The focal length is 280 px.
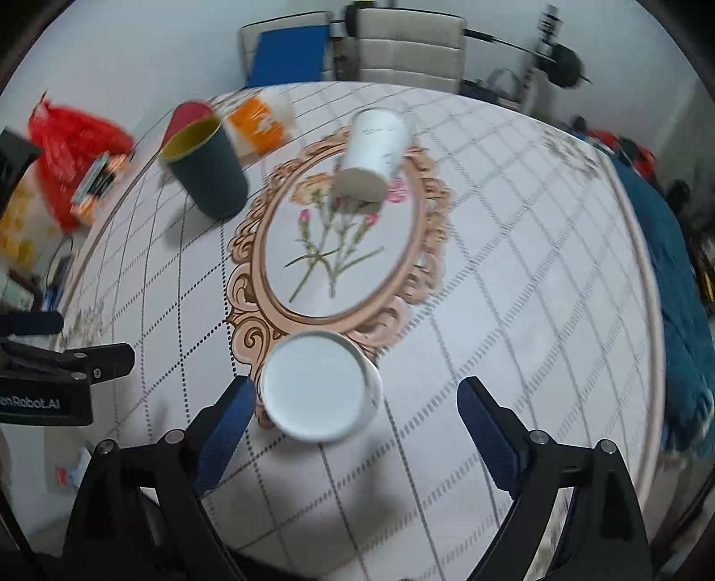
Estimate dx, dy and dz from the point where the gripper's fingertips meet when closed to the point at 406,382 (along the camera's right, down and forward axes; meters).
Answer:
(0.034, 0.018, 0.052)

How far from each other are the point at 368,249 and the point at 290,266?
0.217 feet

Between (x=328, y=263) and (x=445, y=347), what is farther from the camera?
(x=328, y=263)

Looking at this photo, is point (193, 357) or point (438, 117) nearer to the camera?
point (193, 357)

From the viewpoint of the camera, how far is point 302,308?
20.8 cm

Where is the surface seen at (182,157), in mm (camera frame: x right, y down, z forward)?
(-139, -117, 167)

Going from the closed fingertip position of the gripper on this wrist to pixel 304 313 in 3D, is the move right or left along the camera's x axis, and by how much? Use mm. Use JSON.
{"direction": "left", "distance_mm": 40}

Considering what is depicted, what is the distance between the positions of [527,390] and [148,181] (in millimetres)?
539

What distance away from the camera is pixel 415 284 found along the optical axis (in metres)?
0.210

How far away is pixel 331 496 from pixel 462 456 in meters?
0.093

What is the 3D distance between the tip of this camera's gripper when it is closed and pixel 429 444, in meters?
0.083

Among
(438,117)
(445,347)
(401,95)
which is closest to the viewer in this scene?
(445,347)

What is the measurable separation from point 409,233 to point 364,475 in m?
0.192

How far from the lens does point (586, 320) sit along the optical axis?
18.5 centimetres

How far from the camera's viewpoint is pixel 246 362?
0.636ft

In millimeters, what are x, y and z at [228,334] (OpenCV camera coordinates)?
(-101, 24, 204)

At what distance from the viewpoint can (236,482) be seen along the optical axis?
0.157 meters

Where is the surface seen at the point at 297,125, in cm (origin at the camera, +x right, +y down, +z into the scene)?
(-7.8, -24.3, 31.4)

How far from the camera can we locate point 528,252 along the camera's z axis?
0.215 metres

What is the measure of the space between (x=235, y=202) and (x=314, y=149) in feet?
0.376

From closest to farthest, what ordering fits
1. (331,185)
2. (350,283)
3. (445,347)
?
(445,347) → (350,283) → (331,185)

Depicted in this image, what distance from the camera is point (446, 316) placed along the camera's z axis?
0.198 m

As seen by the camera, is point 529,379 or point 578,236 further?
point 578,236

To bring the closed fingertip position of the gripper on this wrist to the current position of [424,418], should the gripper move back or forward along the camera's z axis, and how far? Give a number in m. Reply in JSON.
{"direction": "forward", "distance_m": 0.041}

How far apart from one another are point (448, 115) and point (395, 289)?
0.293 metres

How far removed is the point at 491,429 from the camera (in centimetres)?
8.0

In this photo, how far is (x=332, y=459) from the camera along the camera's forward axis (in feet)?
0.536
